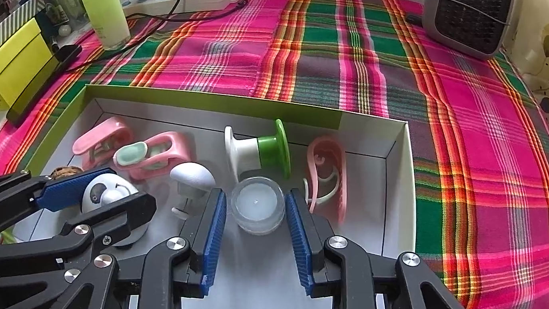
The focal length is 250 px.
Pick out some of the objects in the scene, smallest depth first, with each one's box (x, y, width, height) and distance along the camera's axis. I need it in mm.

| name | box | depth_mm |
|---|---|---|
| white round plastic object | [230, 177, 55, 58] | 116 |
| white round plastic object | [82, 173, 66, 74] | 124 |
| white round plastic object | [170, 162, 46, 37] | 124 |
| white round plastic object | [225, 126, 36, 57] | 125 |
| pink plastic clip | [305, 136, 42, 87] | 131 |
| pink plastic clip | [113, 132, 79, 49] | 143 |
| pink plastic clip | [72, 117, 61, 54] | 151 |
| white round plastic object | [58, 24, 14, 14] | 401 |

